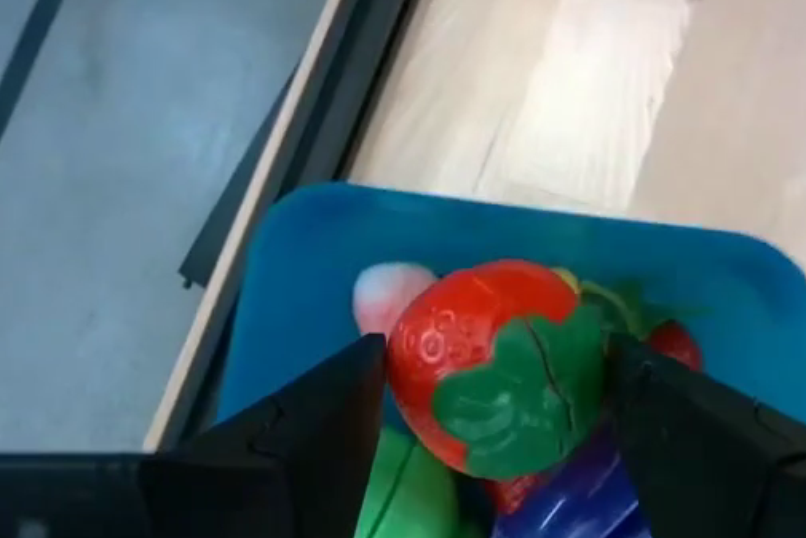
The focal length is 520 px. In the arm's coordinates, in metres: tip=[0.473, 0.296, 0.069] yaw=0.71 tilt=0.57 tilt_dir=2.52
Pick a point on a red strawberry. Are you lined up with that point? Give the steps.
Red strawberry: pixel (487, 380)
Going straight down, the gripper lands at: (499, 357)
Gap right in the image ≈ -0.001 m
Gap up in the image ≈ -0.006 m
Image right, in the arm's axes = (cos(yaw), sin(yaw)) = (cos(0.71), sin(0.71)) = (0.758, 0.652)
Image up, in the arm's axes = (-sin(yaw), cos(yaw)) = (-0.652, 0.758)
Move = gap right × image right + gap up × image up = -0.001 × (0.758, 0.652) + (-0.006) × (-0.652, 0.758) = (0.003, -0.005) m
New position = tip + move = (0.473, 0.296) + (0.003, -0.005) = (0.476, 0.291) m
Length of the move = √(0.003² + (-0.005)²) = 0.006 m
Lined up (within 0.02 m)? 0.006 < 0.02, so yes
